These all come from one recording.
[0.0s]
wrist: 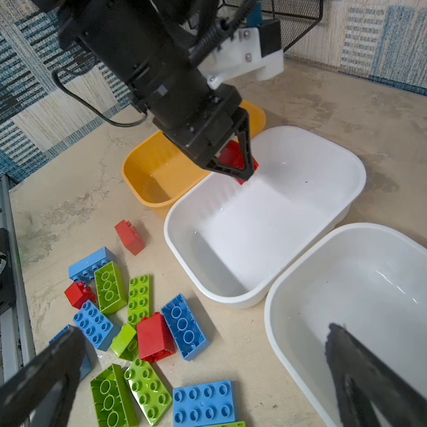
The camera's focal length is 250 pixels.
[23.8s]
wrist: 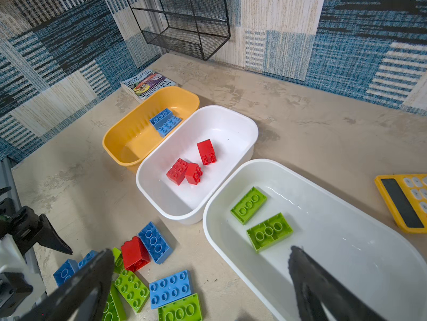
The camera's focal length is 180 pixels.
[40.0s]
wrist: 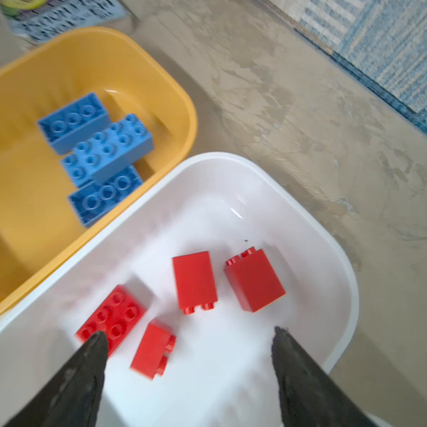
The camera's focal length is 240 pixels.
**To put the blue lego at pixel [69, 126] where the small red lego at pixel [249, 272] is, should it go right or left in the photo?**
right

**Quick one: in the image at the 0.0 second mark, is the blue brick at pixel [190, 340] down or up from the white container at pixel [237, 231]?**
down

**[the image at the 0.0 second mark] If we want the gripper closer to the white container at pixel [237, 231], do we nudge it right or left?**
right

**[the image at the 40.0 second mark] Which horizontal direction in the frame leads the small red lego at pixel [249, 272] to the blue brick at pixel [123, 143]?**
left

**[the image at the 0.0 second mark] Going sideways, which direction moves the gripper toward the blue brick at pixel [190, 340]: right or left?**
left

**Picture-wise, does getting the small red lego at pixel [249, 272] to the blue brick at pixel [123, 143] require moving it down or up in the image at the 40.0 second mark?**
up

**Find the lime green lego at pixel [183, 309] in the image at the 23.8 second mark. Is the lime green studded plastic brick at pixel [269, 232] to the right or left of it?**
right

